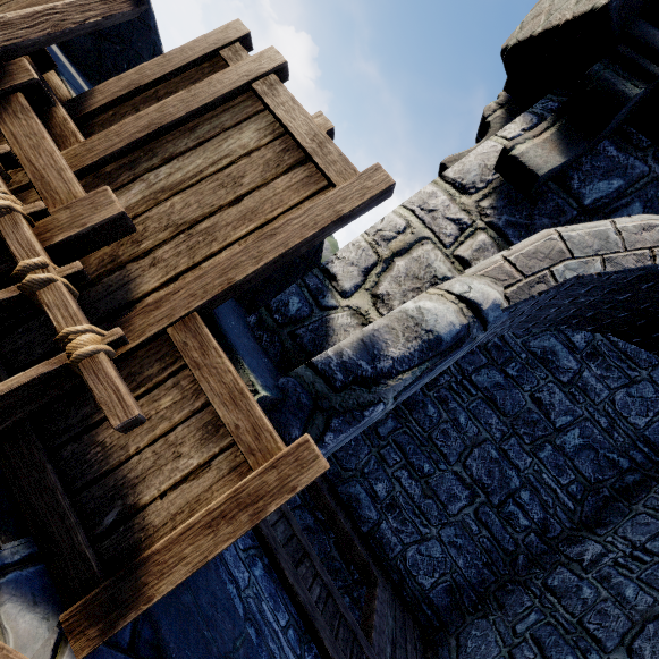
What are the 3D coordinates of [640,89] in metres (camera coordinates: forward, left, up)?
(2.10, -1.79, 1.39)

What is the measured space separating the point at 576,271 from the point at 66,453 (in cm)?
268

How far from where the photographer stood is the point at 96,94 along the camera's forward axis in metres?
2.24

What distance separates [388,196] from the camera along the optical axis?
198 cm

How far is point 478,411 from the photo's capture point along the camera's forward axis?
5.88 m

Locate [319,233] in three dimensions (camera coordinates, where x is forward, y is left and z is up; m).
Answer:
(1.83, 0.05, 0.49)

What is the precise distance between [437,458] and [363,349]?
4473 millimetres

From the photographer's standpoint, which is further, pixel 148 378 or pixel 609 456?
pixel 609 456

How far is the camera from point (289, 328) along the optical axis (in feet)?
8.21

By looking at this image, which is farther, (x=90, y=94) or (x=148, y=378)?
(x=90, y=94)

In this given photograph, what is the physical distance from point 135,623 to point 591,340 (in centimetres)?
667

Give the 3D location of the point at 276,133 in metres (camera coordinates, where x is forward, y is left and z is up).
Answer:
(2.04, 0.30, 1.11)

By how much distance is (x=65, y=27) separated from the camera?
6.76 ft

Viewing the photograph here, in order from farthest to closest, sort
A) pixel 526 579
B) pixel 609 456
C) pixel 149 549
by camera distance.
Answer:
pixel 609 456 → pixel 526 579 → pixel 149 549

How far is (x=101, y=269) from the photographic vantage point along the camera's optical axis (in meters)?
1.79

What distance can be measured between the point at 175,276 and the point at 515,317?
2.15 meters

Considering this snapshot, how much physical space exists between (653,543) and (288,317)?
4946 millimetres

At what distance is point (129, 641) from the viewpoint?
155cm

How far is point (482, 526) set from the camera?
5465mm

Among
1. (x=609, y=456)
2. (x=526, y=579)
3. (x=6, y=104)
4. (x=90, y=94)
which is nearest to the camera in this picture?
(x=6, y=104)

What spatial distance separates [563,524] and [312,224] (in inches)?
233

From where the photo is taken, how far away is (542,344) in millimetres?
5953

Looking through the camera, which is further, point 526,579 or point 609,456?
point 609,456
